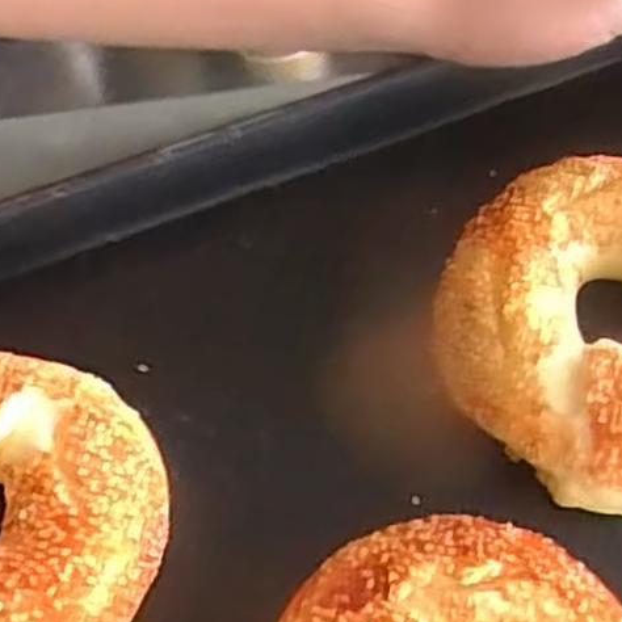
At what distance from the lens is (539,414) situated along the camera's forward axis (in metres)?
0.286

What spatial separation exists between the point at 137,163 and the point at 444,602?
0.193 meters

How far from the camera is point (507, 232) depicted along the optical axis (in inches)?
12.21

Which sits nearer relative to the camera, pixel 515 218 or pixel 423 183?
pixel 515 218

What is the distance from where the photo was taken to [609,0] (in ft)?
1.050

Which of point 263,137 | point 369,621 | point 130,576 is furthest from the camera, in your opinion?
point 263,137

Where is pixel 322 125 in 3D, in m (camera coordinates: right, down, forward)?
(0.004, -0.070, 0.370)

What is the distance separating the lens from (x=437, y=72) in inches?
14.48

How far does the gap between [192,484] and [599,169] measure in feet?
0.560

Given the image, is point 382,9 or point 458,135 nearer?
point 382,9

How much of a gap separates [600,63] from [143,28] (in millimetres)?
172

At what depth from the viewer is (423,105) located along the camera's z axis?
37.5 cm

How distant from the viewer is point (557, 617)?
0.254m

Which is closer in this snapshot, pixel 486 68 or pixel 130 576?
pixel 130 576

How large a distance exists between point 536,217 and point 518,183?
0.022m

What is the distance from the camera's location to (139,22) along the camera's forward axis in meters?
0.335

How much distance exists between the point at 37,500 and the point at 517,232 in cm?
16.6

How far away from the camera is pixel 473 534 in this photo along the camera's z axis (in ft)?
0.889

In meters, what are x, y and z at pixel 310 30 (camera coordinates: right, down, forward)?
(0.000, -0.101, 0.350)

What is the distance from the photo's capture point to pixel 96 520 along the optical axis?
28.1 centimetres

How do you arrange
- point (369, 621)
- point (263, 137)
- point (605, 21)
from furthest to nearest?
point (263, 137)
point (605, 21)
point (369, 621)

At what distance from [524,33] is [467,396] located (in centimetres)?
13.2

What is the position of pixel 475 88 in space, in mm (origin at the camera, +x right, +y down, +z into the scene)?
(64, -87, 375)
